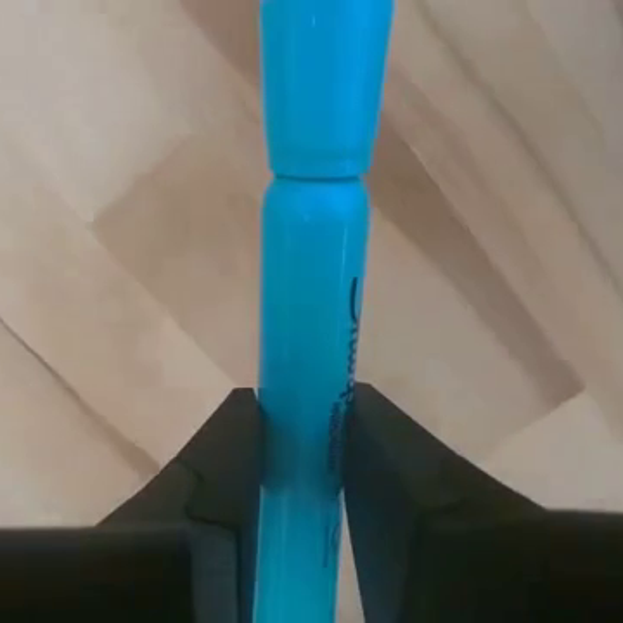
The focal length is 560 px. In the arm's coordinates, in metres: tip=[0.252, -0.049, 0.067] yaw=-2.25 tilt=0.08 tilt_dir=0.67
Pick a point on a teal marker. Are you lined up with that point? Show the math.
Teal marker: pixel (324, 35)
Spot straight below the gripper: (295, 410)
Error right in the image ≈ 0.001 m
Error up in the image ≈ 0.064 m
Image right, in the arm's axes = (cos(yaw), sin(yaw)) = (cos(-2.25), sin(-2.25)) = (-0.628, -0.778)
Image up, in the arm's axes = (-sin(yaw), cos(yaw)) = (0.778, -0.628)
Move = error right × image right + error up × image up = 0.001 × (-0.628, -0.778) + 0.064 × (0.778, -0.628) = (0.049, -0.041) m
Target = tip + move = (0.252, -0.049) + (0.049, -0.041) = (0.301, -0.090) m
Length of the move = √(0.049² + (-0.041)²) = 0.064 m
Lined up (within 0.02 m)? 0.064 ≥ 0.02, so no
